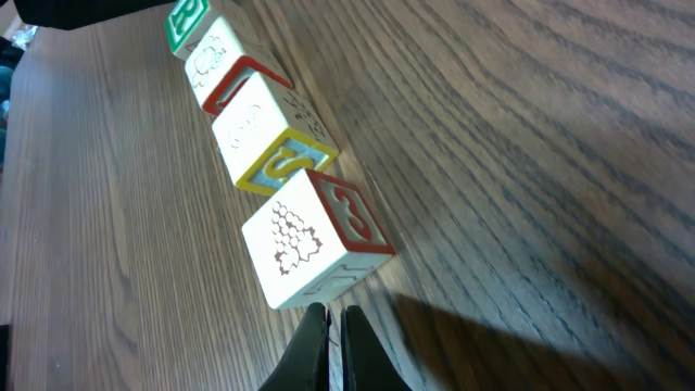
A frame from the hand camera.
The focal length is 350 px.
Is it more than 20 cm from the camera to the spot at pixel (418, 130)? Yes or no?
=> no
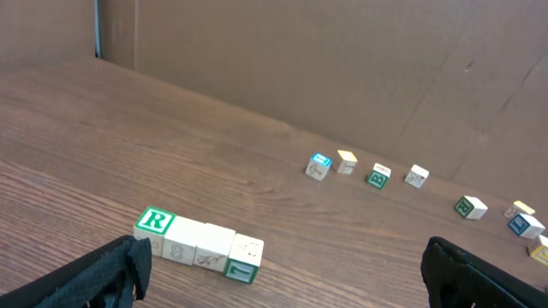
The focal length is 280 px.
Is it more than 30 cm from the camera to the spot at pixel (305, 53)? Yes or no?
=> yes
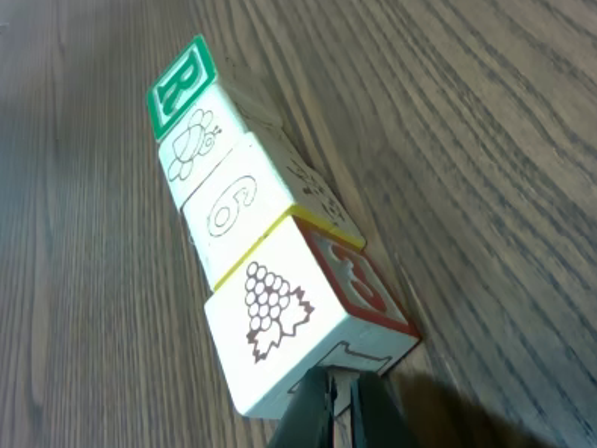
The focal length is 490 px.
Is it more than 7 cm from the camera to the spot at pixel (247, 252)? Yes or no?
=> yes
